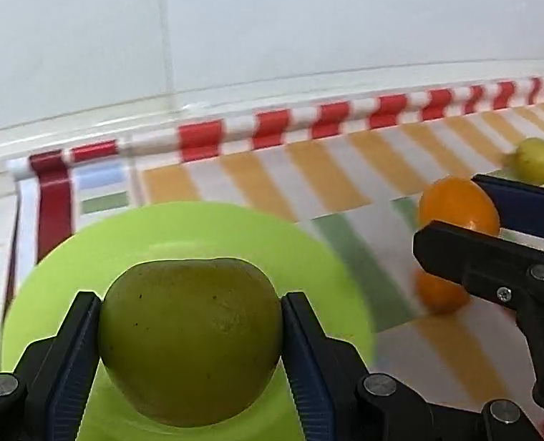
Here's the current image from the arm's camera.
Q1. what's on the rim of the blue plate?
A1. the plate is actually bright green, and its rim is plain

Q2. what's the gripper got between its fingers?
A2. a rounded greenish-brown fruit

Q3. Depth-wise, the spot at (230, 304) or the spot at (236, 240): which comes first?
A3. the spot at (230, 304)

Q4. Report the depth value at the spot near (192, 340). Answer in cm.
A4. 9.9 centimetres

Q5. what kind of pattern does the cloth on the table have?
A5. colored stripes

